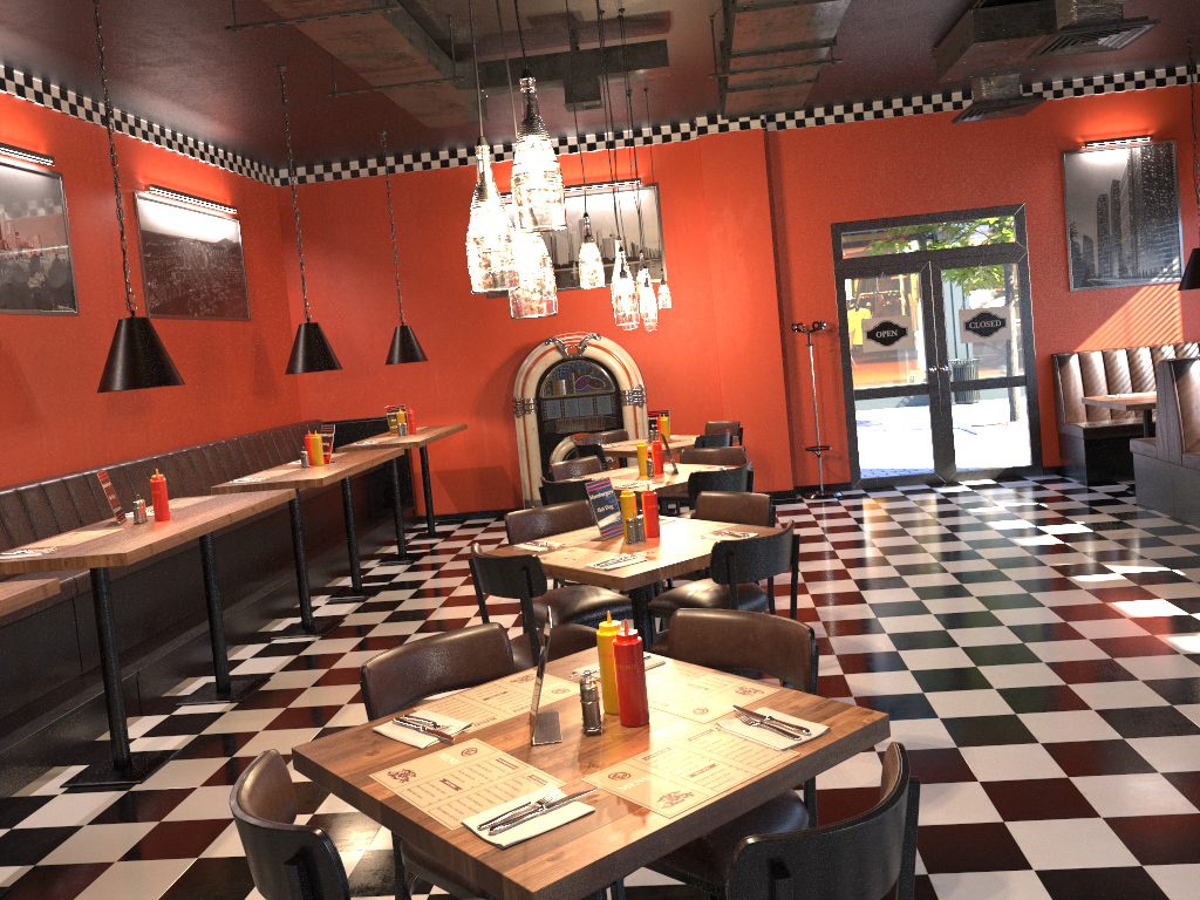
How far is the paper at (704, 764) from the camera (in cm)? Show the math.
Edges: (586, 779), (796, 753)
Physical size ~ 42.6 cm
Apparent size = sqrt((796 - 586)**2 + (779 - 753)**2) = 212 px
Focal length ~ 1040 px
Depth = focal length * physical size / apparent size = 1040 * 42.6 / 212 = 209.0 cm
